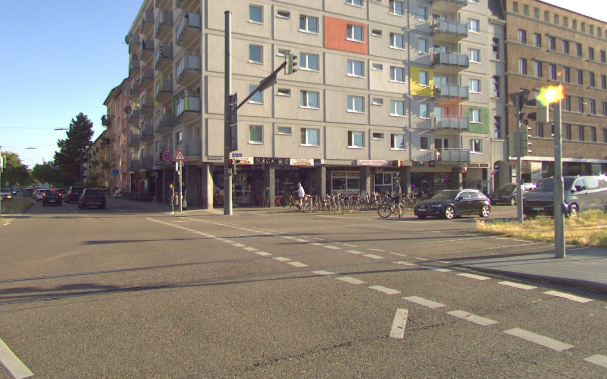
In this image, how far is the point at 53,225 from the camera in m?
15.9

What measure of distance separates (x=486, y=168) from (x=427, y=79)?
10.8 metres

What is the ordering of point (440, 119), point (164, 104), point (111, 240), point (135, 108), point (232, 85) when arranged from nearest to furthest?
1. point (111, 240)
2. point (232, 85)
3. point (164, 104)
4. point (440, 119)
5. point (135, 108)

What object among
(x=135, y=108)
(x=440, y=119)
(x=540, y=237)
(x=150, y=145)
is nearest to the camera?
(x=540, y=237)

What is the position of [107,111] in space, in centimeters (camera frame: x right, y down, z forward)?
(-3543, -1365, 7248)

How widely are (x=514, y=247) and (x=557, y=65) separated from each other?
153 ft

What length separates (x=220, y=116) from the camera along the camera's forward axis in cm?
2797

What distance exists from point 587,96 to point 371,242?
171ft

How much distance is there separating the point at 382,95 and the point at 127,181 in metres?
34.8

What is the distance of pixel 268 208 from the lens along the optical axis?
29525 millimetres

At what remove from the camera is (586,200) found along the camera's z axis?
800 inches

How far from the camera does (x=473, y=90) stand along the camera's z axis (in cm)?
4197

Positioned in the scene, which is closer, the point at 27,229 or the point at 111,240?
the point at 111,240

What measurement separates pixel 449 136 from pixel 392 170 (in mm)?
6239

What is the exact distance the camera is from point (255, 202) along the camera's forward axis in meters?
32.3

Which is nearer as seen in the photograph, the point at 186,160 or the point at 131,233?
the point at 131,233

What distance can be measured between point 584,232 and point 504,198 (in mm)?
24061

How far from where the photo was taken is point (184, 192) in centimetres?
2736

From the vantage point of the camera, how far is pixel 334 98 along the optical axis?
32.9m

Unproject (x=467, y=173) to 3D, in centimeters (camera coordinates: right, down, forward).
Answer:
(1631, -168, 4447)

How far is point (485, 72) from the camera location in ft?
139

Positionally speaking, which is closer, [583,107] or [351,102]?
[351,102]

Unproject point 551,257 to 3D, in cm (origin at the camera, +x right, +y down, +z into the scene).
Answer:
(456, 120, 845)
